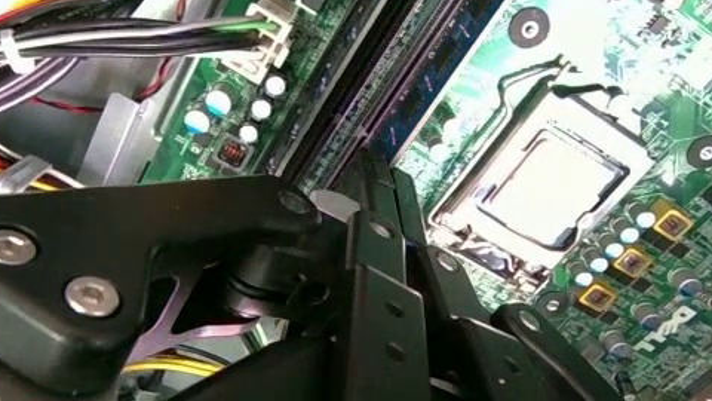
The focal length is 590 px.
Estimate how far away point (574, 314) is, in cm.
22.7
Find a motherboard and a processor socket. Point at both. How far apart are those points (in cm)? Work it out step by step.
Motherboard: pixel (586, 86), depth ≈ 17.9 cm
Processor socket: pixel (556, 168), depth ≈ 19.1 cm
Gap in the image plane ≈ 2.4 cm
Depth gap = 19.1 - 17.9 = 1.2 cm
Total distance = √(gap in the image plane² + depth gap²) = √(2.4² + 1.2²) = 2.7 cm
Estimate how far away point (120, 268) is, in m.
0.08
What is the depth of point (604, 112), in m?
0.18
